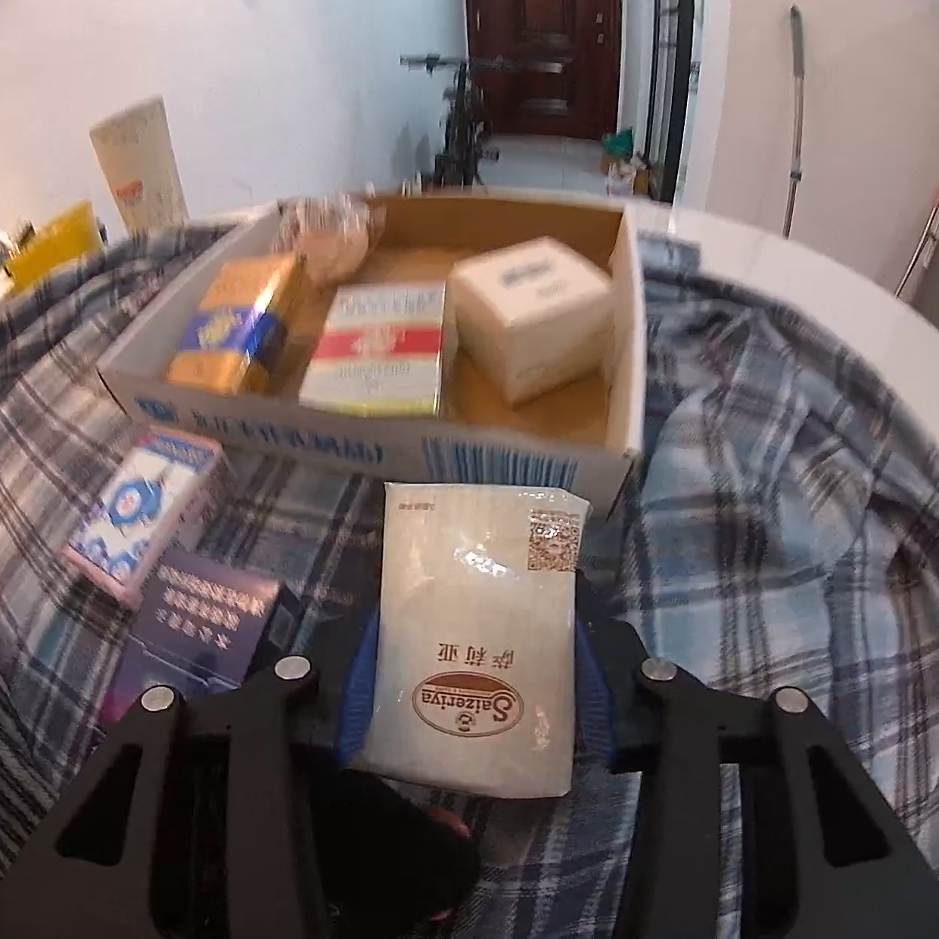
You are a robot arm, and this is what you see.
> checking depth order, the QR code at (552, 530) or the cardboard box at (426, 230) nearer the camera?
QR code
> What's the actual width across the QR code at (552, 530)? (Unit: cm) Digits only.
1.2
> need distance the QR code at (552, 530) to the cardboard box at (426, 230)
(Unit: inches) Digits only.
9.3
